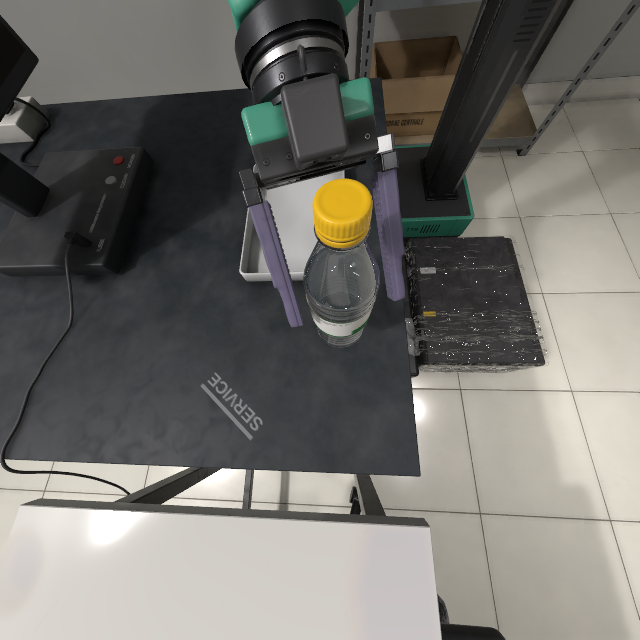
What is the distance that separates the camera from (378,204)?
0.186 m

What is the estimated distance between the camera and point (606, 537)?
30.27 inches

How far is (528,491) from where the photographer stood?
82.1 centimetres

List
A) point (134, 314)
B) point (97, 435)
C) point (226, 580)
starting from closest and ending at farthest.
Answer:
point (226, 580) → point (97, 435) → point (134, 314)

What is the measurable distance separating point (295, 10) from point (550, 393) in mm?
1262

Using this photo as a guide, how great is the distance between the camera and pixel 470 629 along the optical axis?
0.278 meters

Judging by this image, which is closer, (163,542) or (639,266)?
(163,542)

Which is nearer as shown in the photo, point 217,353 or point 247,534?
point 247,534

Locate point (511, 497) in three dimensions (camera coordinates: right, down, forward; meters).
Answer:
(0.651, 0.603, 0.819)

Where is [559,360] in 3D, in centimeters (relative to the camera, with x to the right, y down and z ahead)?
(94.0, 15.9, 94.6)

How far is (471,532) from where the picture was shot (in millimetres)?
798

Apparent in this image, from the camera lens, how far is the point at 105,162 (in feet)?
1.369

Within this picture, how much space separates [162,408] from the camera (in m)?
0.309

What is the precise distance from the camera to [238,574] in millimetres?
210

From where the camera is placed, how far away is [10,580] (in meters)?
0.221

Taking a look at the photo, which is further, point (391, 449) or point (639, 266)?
point (639, 266)

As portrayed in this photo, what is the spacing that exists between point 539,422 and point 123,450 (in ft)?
3.998

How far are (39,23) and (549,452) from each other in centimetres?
283.5

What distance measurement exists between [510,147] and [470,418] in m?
1.439

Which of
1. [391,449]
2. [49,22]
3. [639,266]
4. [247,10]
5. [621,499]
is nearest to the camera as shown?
[247,10]

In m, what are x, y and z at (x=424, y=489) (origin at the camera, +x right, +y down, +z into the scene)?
(0.366, 0.594, 0.845)

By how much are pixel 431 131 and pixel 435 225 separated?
2.181ft

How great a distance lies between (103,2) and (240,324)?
5.895ft
